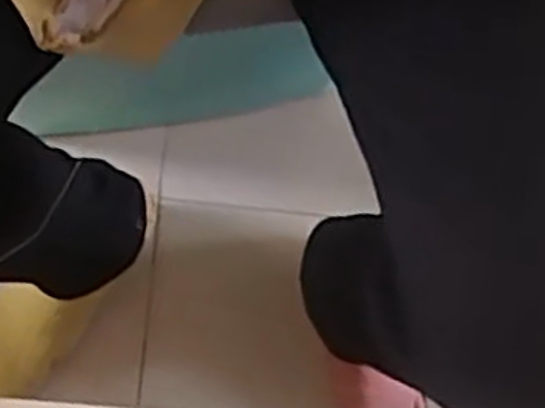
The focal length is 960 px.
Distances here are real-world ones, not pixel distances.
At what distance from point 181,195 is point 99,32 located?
1.333 feet

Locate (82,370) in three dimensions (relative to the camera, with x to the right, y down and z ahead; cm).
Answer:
(-16.4, 14.2, 81.9)

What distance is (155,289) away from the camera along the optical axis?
86.5cm

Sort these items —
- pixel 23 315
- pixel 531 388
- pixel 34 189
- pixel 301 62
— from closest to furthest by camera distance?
pixel 531 388
pixel 34 189
pixel 23 315
pixel 301 62

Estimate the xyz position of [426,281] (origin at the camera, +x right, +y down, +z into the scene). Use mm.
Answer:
(80, 40, 525)

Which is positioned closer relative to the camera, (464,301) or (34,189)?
(464,301)

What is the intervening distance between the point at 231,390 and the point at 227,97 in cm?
26.1

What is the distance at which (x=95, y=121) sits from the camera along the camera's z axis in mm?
829

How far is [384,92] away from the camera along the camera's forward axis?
21.19 inches

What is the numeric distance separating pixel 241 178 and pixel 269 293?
4.63 inches

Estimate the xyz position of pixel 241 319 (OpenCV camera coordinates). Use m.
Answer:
(-0.030, 0.104, 0.880)

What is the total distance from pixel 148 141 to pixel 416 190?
0.417 meters

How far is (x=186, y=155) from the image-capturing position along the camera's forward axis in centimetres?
91.5

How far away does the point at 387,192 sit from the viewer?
53.4 centimetres

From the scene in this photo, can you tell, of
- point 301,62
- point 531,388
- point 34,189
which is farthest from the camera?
point 301,62

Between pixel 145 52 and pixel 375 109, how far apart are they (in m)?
0.132

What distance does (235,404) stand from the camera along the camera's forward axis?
0.856 metres

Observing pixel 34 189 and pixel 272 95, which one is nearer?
pixel 34 189

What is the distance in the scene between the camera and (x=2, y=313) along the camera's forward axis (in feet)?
2.603

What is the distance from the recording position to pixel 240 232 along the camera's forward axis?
0.900 metres

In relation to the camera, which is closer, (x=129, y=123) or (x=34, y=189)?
(x=34, y=189)

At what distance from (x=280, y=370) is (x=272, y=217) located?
0.460 feet

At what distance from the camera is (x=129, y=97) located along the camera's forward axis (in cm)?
84.2
